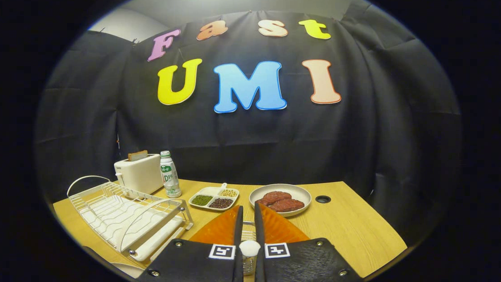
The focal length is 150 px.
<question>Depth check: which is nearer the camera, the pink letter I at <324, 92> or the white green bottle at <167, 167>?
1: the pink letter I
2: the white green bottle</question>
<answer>2: the white green bottle</answer>
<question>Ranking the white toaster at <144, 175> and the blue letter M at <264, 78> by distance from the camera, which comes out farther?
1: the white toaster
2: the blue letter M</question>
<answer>2: the blue letter M</answer>
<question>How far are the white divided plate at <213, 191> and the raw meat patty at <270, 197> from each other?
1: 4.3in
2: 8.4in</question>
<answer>2: 8.4in</answer>
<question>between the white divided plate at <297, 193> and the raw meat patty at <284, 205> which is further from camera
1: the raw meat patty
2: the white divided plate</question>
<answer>2: the white divided plate</answer>
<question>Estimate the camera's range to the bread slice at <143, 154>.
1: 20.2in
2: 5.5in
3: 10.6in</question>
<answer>1: 20.2in</answer>
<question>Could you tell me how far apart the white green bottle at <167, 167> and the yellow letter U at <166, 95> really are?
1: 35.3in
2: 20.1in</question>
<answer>2: 20.1in</answer>
